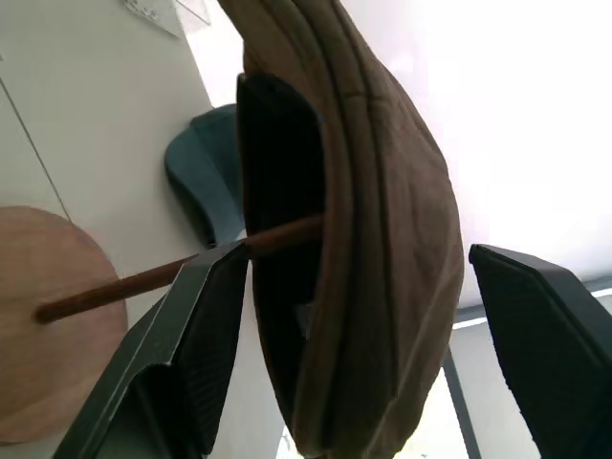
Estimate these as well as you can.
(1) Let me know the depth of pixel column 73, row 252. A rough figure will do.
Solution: 0.26 m
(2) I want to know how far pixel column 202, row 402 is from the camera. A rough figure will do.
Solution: 0.07 m
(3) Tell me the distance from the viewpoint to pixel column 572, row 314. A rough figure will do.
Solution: 0.06 m
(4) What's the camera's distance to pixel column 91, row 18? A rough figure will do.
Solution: 0.38 m
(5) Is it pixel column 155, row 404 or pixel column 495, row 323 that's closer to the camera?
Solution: pixel column 155, row 404
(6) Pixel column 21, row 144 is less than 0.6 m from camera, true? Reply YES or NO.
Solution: YES
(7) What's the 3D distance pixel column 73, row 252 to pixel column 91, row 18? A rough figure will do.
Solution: 0.26 m
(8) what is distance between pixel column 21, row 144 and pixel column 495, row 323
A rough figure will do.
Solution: 0.30 m
